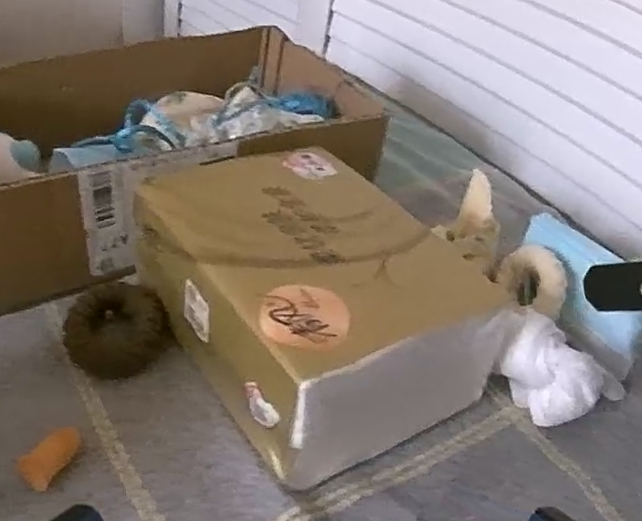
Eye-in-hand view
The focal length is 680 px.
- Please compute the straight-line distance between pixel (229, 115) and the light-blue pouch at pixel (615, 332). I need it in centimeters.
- ~21.7 centimeters.
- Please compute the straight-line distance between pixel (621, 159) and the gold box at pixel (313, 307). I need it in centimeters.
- ~26.8 centimeters.
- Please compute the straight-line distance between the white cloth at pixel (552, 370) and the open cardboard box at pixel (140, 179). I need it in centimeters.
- ~19.1 centimeters.
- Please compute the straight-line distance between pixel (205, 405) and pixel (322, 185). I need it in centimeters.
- ~10.5 centimeters.
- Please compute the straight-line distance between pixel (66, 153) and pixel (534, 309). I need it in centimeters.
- ~23.2 centimeters.
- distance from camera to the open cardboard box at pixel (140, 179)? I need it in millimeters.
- ~290 millimeters.
